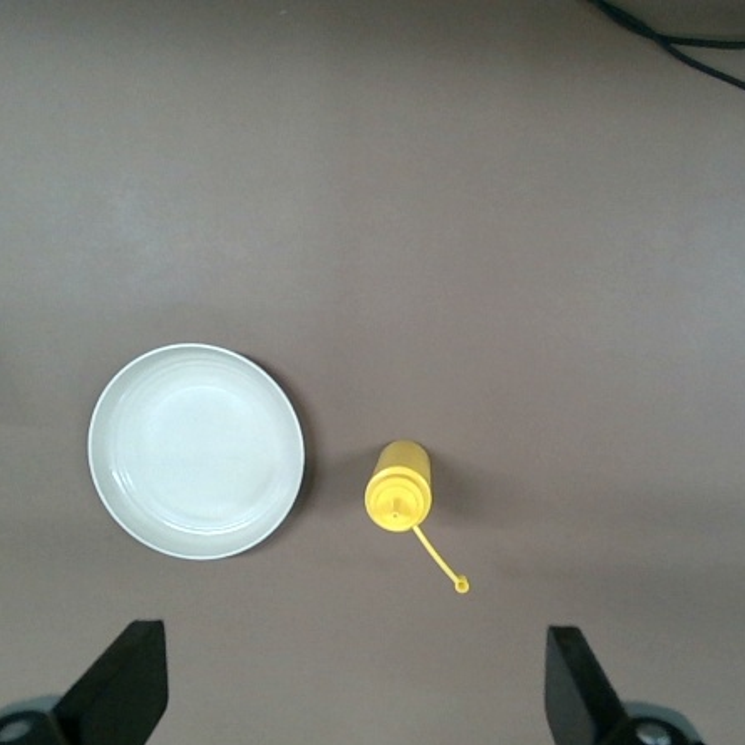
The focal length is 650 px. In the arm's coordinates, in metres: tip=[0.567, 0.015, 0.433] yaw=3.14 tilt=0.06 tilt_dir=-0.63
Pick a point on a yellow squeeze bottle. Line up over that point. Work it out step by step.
Yellow squeeze bottle: at (397, 498)
Where the gripper would land: (411, 431)
Error right in the picture ≈ -0.005 m
Error up in the picture ≈ -0.027 m
Picture right, in the arm's axes = (cos(yaw), sin(yaw)) = (cos(3.14), sin(3.14)) = (-1.000, 0.002)
Picture up, in the arm's axes = (-sin(yaw), cos(yaw)) = (-0.002, -1.000)
Move = error right · picture right + error up · picture up = -0.005 · (-1.000, 0.002) + (-0.027) · (-0.002, -1.000) = (0.005, 0.027) m
Goal = tip + move = (0.567, 0.015) + (0.005, 0.027) = (0.572, 0.042) m
Length of the move = √(0.005² + 0.027²) = 0.027 m
Lined up to begin with (within 0.02 m)? 0.027 ≥ 0.02, so no
